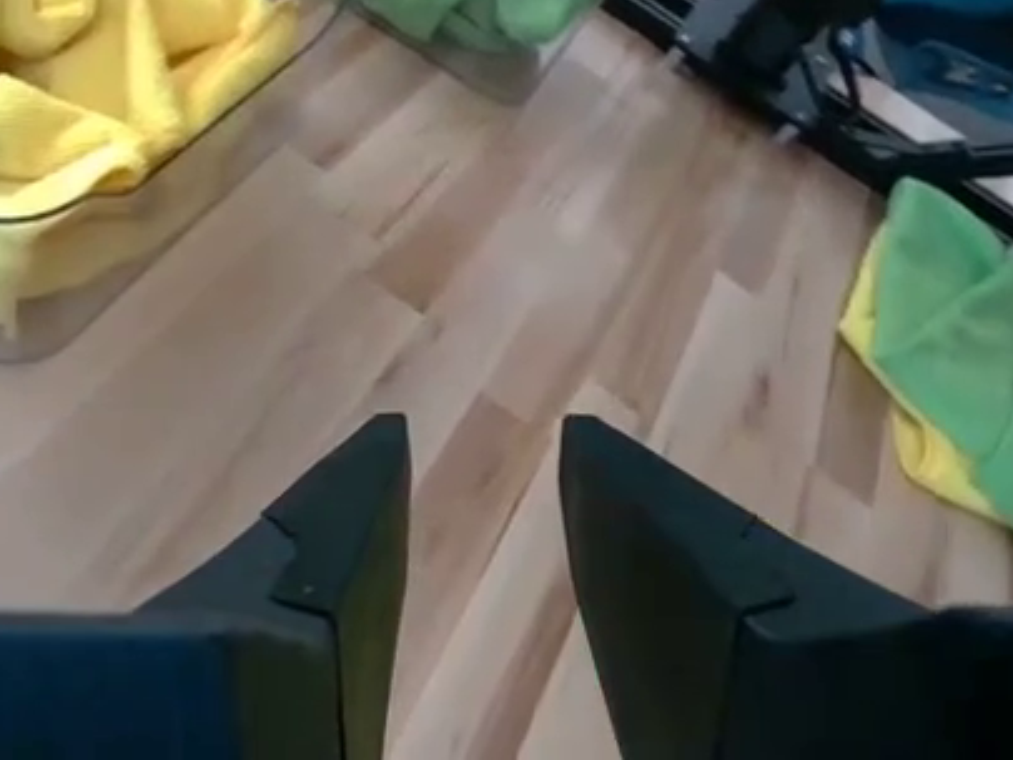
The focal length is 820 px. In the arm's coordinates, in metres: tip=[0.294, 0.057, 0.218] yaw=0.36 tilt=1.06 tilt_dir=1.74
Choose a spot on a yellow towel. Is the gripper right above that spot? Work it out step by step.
Yellow towel: pixel (43, 33)
Spot straight below the gripper: below the image
Offset right in the image ≈ -0.119 m
Offset up in the image ≈ 0.215 m
Image right, in the arm's axes = (cos(yaw), sin(yaw)) = (cos(0.36), sin(0.36)) = (0.936, 0.352)
Image up, in the arm's axes = (-sin(yaw), cos(yaw)) = (-0.352, 0.936)
Move = offset right * image right + offset up * image up = -0.119 * (0.936, 0.352) + 0.215 * (-0.352, 0.936) = (-0.187, 0.159) m
Goal = tip + move = (0.294, 0.057) + (-0.187, 0.159) = (0.107, 0.216) m
Length of the move = sqrt((-0.187)^2 + 0.159^2) = 0.245 m
Lined up (within 0.02 m)? 0.245 >= 0.02, so no
